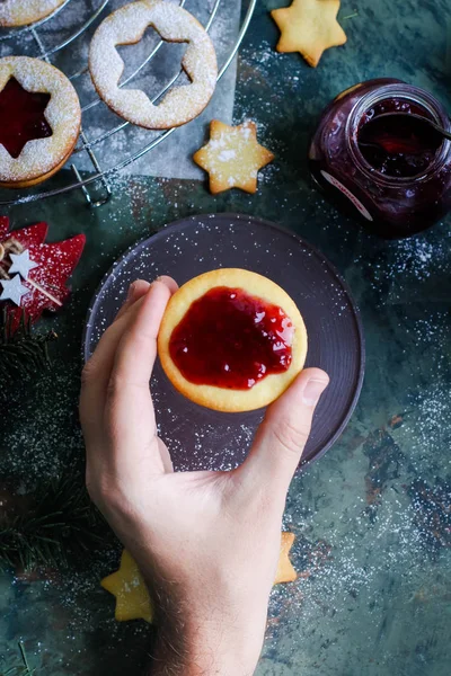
**Which one is less deep in the scene, the round cookie with jam near (231, 340) or the dark ceramic plate?**
The round cookie with jam.

**How wide must the gripper open to fit around the dark ceramic plate? No need to be exact.**
6 in.

**With the gripper opened to 6 in, will the round cookie with jam near (231, 340) fit between the fingers?**
Yes.

